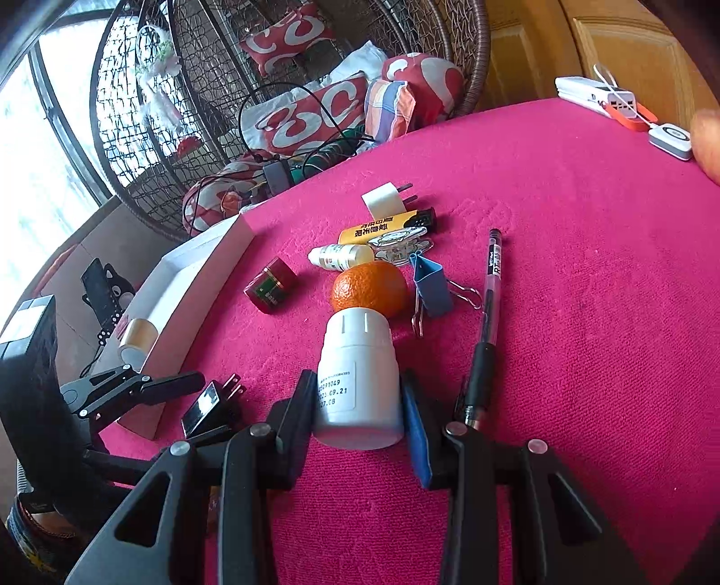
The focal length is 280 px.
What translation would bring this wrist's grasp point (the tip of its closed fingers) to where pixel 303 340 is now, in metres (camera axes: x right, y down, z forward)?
(-0.037, -0.012, 0.052)

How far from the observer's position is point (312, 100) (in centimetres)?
68.7

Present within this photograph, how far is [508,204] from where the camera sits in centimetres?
17.5

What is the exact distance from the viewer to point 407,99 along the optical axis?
334 mm

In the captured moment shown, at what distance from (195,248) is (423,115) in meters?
0.429

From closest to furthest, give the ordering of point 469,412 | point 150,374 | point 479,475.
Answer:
point 479,475 < point 469,412 < point 150,374

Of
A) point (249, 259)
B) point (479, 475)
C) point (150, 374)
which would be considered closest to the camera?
point (479, 475)

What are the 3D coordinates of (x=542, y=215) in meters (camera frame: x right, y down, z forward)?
(0.126, -0.060, 0.152)

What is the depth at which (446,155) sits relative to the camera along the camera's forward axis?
269 millimetres

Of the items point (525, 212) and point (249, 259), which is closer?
point (525, 212)

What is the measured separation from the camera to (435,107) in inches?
13.23

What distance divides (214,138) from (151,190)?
0.323 meters

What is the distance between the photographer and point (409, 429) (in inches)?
3.59

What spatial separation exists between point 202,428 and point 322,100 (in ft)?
2.897

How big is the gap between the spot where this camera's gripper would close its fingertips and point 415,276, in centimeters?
5.7

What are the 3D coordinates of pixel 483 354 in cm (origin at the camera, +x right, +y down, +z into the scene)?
(5.5, 2.2, 11.1)

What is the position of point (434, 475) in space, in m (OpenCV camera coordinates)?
(0.021, 0.047, 0.063)

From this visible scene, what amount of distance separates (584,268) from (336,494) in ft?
0.561

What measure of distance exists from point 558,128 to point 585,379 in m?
0.310

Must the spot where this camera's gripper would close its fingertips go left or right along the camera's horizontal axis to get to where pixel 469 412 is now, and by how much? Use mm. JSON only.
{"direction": "right", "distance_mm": 43}

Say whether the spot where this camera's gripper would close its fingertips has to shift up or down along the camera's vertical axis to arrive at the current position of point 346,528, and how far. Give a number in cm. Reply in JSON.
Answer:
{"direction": "down", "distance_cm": 6.0}

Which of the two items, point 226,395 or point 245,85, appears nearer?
point 226,395

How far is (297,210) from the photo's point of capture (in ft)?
1.159

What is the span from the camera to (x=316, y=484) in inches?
4.36

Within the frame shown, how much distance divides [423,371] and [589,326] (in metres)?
0.086

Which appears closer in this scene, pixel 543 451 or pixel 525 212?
pixel 543 451

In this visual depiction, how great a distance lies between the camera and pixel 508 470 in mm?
62
